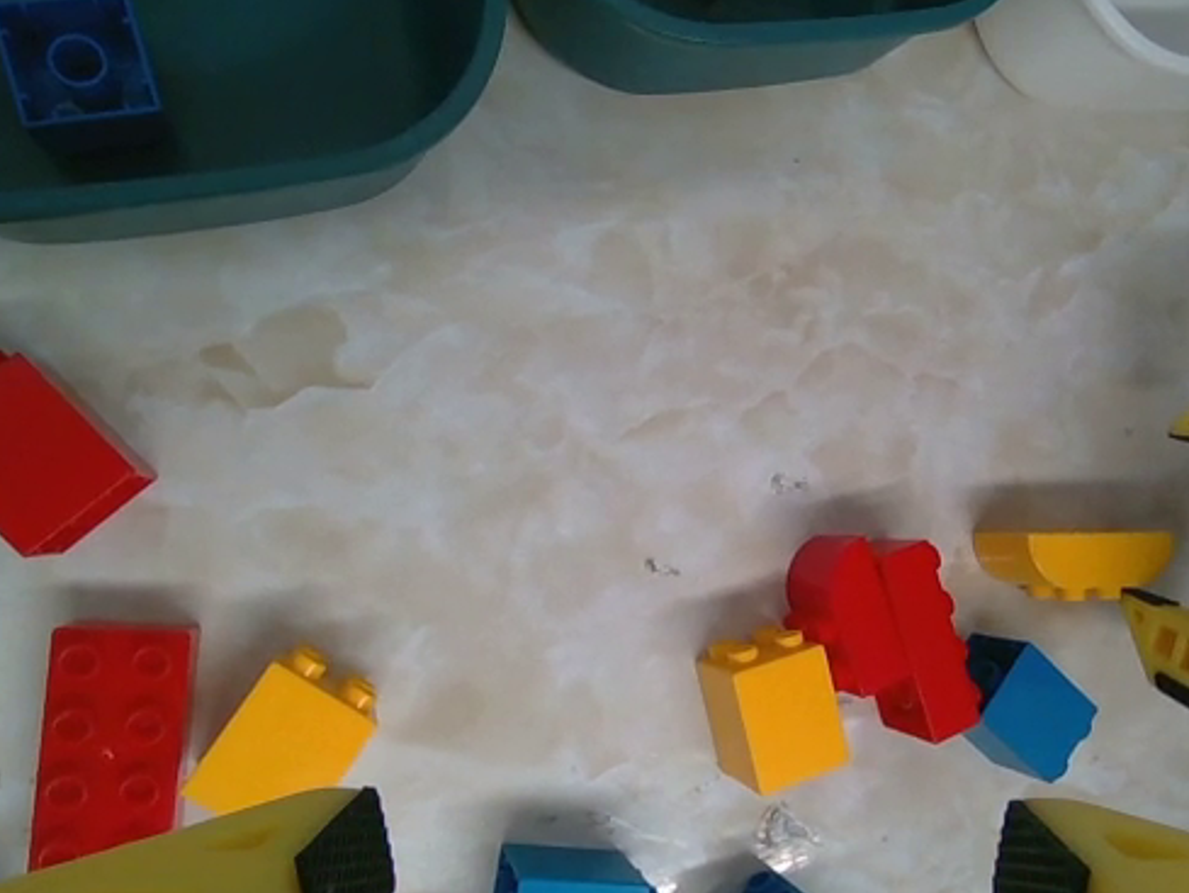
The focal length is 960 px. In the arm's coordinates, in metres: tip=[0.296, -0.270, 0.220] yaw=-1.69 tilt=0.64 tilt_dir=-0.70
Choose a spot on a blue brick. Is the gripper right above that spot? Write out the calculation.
Blue brick: at (76, 66)
Going straight down, the gripper lands at: (434, 650)
Offset right in the picture: about -0.095 m
Offset up in the picture: about 0.152 m
Picture right, in the arm's axes = (cos(yaw), sin(yaw)) = (cos(-1.69), sin(-1.69)) = (-0.119, -0.993)
Picture up, in the arm's axes = (-sin(yaw), cos(yaw)) = (0.993, -0.119)
Move = offset right * picture right + offset up * picture up = -0.095 * (-0.119, -0.993) + 0.152 * (0.993, -0.119) = (0.162, 0.076) m
New position = tip + move = (0.296, -0.270) + (0.162, 0.076) = (0.458, -0.194) m
Distance to move = sqrt(0.162^2 + 0.076^2) = 0.179 m
Lined up (within 0.02 m)? 0.179 >= 0.02, so no
